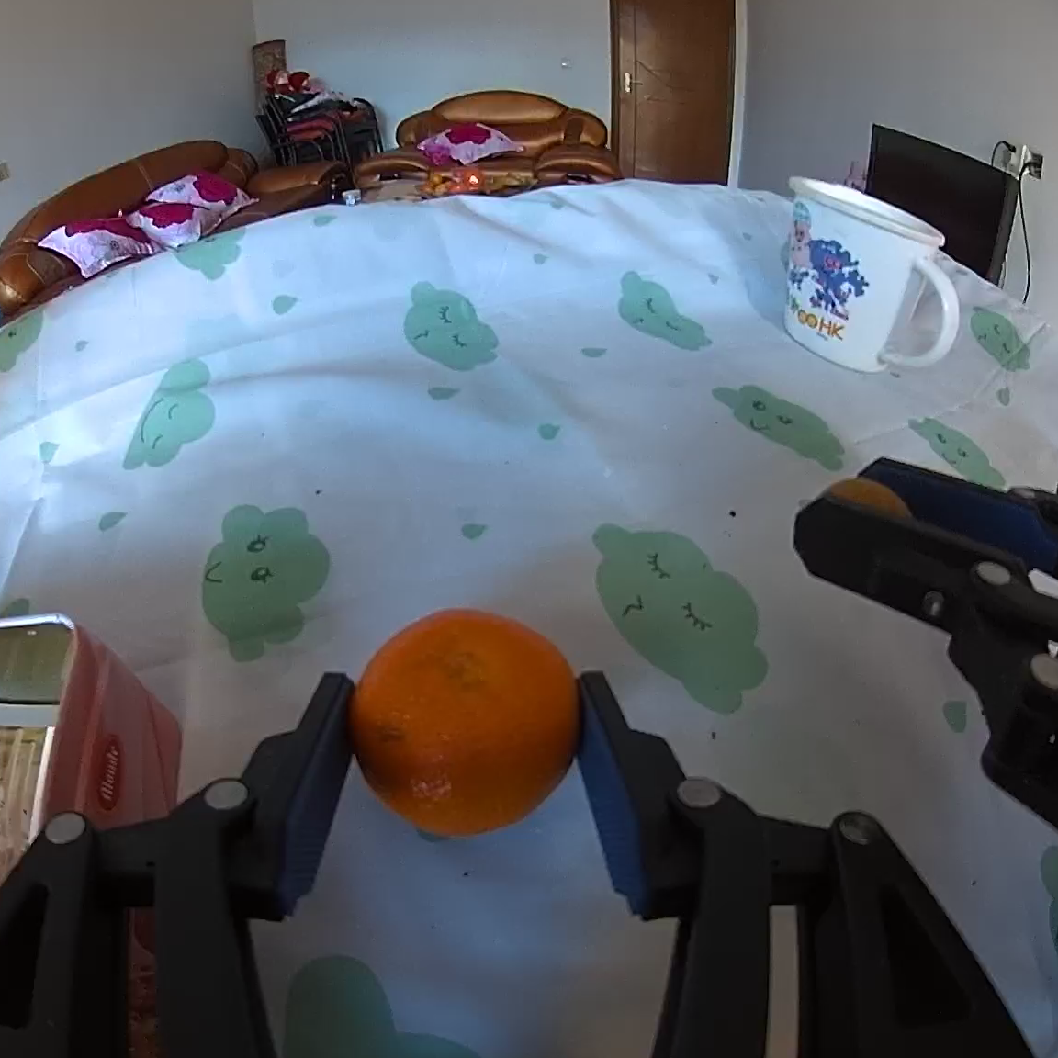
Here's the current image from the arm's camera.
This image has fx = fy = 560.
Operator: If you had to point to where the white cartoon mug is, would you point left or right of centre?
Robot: right
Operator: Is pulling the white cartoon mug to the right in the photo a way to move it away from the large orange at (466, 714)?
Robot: yes
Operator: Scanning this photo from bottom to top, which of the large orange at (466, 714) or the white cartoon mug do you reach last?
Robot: the white cartoon mug
